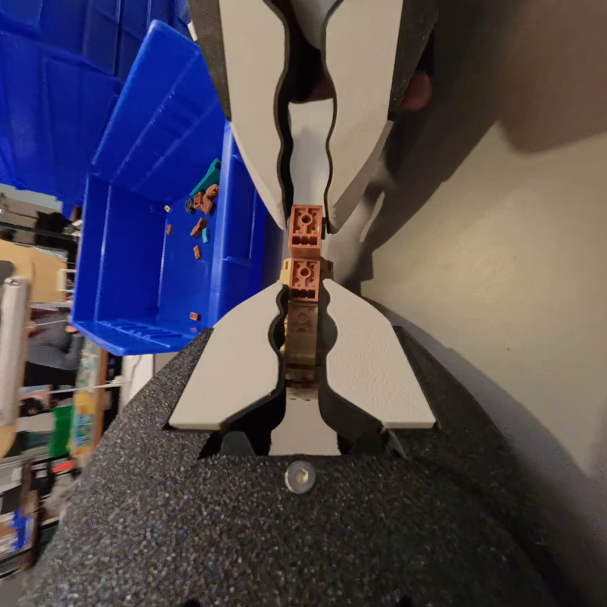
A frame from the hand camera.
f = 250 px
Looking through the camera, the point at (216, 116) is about 22.5 cm away.
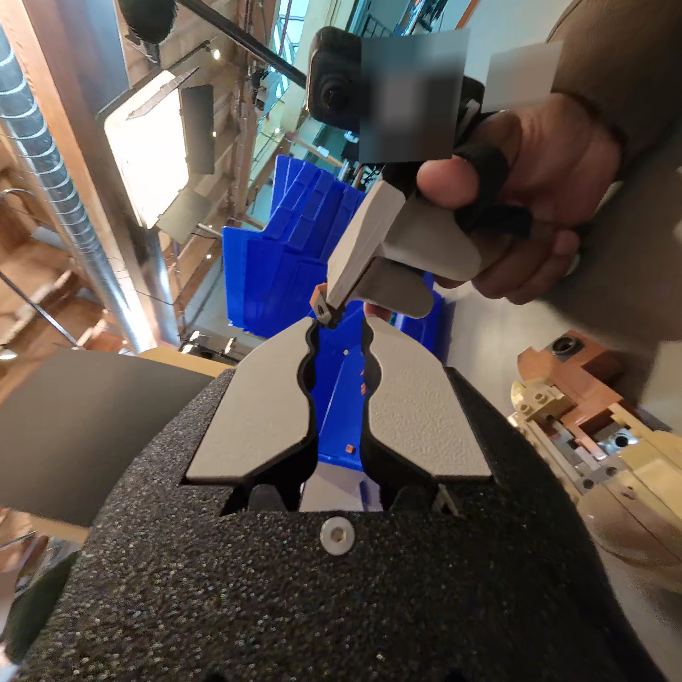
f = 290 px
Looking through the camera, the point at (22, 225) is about 280.9 cm away.
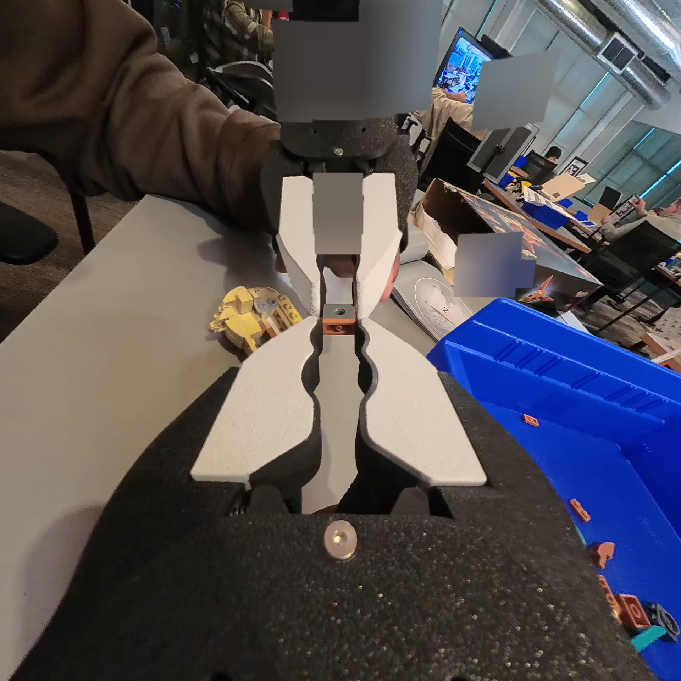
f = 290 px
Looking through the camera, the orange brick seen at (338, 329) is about 14.2 cm away.
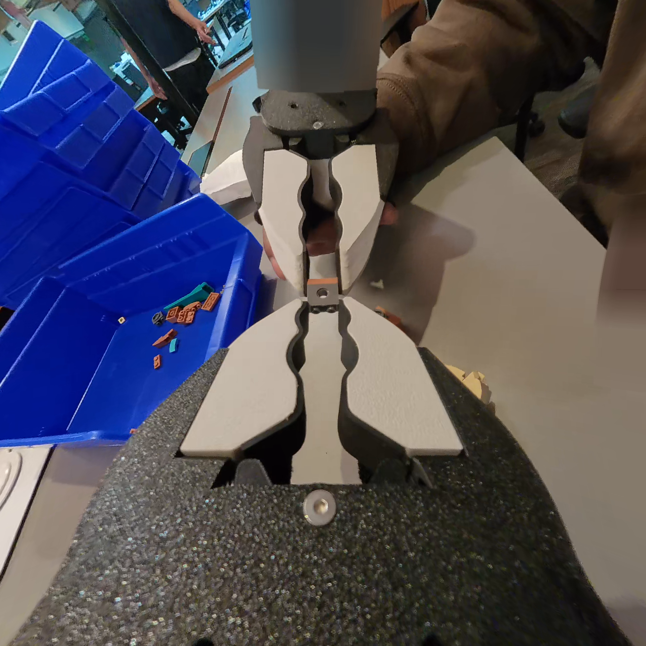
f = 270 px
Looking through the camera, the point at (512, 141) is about 123.2 cm away.
